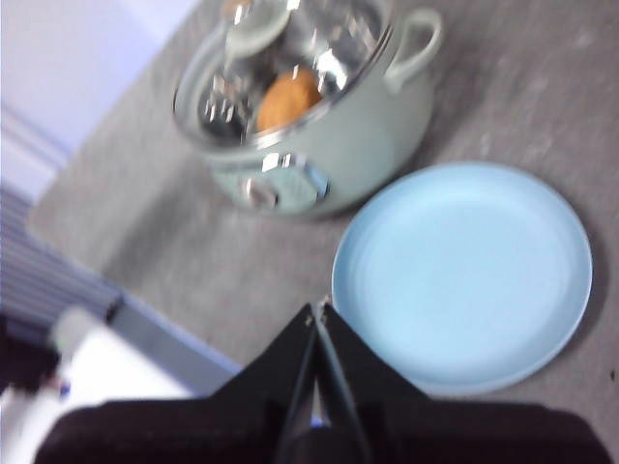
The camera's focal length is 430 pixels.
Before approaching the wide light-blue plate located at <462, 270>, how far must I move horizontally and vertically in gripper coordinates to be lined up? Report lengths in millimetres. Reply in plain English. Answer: To center the wide light-blue plate located at <462, 270> on the tool axis, the gripper moves 122 mm to the right and 90 mm down.
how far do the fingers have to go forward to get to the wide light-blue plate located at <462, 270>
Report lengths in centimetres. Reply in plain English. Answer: In the pointing direction, the distance still to close between the jaws and the wide light-blue plate located at <462, 270> is 21.2 cm.
